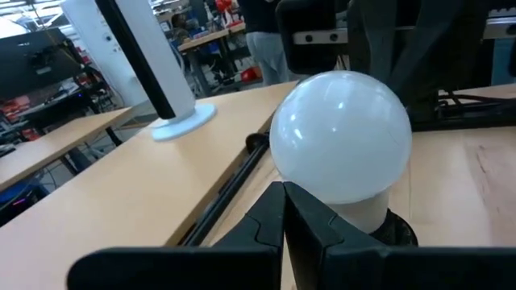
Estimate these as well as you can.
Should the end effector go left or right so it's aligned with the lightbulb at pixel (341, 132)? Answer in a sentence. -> For the lightbulb at pixel (341, 132), it's right.
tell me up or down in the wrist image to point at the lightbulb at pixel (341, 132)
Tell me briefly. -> Up, in the image.
